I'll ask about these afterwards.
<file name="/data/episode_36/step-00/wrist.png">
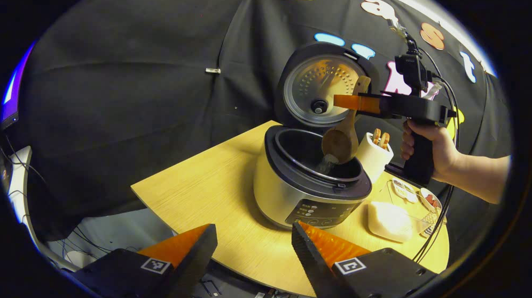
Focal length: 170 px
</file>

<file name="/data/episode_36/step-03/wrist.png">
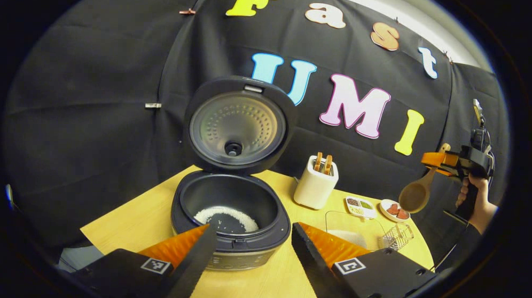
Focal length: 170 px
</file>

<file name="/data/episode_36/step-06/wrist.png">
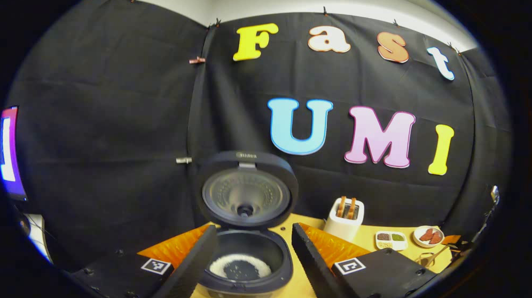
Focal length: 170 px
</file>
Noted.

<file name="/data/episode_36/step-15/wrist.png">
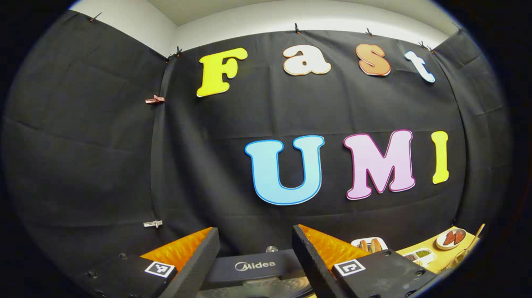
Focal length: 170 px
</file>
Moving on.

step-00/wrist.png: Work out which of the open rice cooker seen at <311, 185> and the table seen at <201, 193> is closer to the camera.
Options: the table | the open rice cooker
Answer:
the open rice cooker
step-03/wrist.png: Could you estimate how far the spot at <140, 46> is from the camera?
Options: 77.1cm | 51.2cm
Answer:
51.2cm
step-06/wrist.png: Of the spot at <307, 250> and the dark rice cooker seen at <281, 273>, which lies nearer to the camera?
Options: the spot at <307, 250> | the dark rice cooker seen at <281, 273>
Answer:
the spot at <307, 250>
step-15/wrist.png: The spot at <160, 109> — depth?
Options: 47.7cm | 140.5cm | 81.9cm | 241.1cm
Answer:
81.9cm
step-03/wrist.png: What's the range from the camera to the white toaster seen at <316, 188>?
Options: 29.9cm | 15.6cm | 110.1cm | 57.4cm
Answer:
57.4cm
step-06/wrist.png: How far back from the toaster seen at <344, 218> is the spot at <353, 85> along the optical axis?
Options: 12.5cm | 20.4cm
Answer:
20.4cm
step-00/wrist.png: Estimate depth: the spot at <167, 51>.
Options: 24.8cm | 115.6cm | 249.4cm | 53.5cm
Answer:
53.5cm
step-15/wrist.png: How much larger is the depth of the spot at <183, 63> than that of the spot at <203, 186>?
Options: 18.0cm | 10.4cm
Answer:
18.0cm
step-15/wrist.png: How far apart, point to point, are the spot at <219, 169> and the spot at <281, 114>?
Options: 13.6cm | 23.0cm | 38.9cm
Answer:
38.9cm
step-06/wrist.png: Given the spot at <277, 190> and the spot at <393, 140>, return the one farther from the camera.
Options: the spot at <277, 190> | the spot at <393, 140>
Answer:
the spot at <393, 140>
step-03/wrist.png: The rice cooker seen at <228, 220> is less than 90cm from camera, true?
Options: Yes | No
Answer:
Yes
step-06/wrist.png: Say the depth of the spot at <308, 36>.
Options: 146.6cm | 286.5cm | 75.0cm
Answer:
75.0cm
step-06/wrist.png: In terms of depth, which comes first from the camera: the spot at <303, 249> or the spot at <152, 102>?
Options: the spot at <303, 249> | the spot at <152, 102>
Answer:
the spot at <303, 249>
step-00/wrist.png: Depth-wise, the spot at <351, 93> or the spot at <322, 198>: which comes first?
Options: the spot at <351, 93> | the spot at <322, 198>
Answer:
the spot at <322, 198>
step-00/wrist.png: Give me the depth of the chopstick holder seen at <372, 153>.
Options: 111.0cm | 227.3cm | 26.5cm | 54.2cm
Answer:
54.2cm
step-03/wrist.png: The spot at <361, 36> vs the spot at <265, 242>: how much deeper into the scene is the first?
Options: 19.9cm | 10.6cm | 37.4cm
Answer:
37.4cm
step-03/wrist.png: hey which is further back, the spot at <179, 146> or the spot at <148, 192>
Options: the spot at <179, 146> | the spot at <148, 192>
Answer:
the spot at <179, 146>
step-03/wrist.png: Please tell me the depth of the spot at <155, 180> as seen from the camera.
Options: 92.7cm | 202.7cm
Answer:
92.7cm
